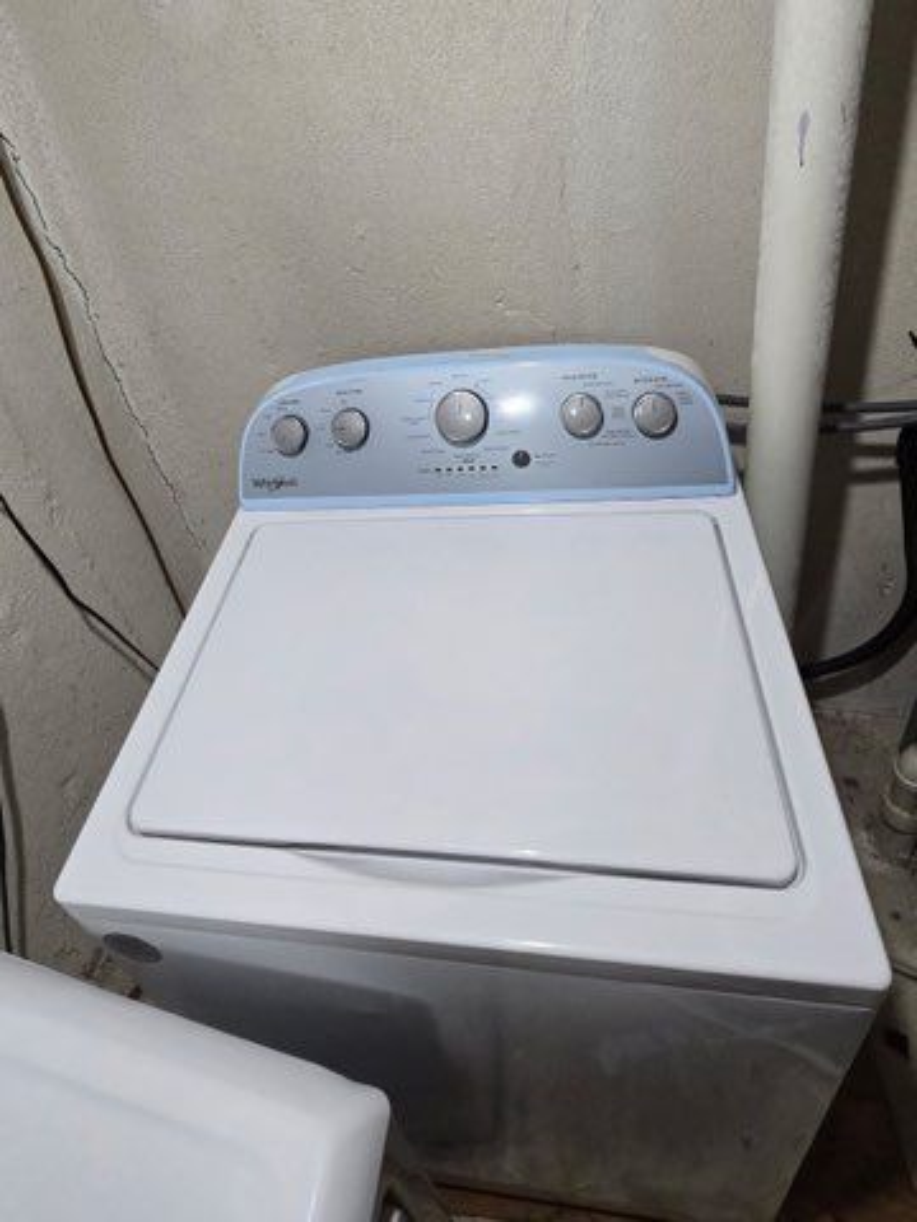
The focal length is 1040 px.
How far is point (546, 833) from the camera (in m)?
1.019
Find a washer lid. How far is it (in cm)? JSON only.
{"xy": [482, 696], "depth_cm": 115.3}
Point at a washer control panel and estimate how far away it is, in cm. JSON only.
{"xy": [490, 431], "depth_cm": 139.5}
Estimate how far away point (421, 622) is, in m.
1.258
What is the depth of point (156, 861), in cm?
106.7
